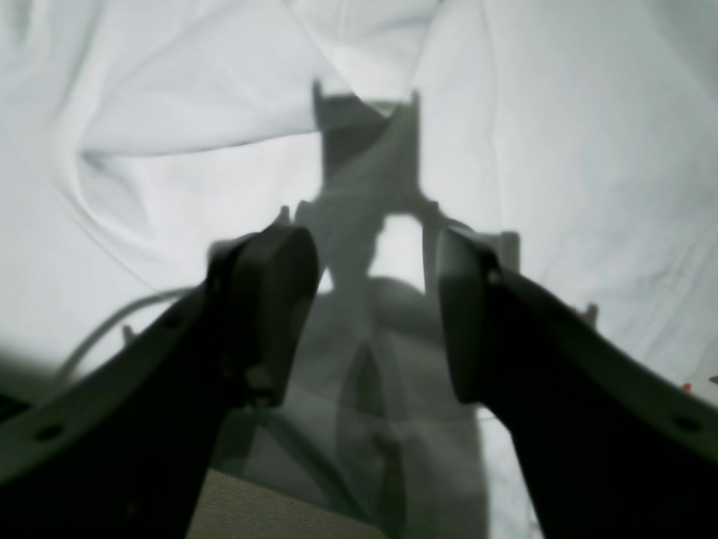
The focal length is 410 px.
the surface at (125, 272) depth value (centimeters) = 14.5
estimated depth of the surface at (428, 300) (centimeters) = 16.2
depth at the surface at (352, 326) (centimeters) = 16.1
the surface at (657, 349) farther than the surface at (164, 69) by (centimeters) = 3.7
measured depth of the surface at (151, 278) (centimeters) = 14.6
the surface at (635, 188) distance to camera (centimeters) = 16.3
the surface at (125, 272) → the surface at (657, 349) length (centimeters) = 21.6
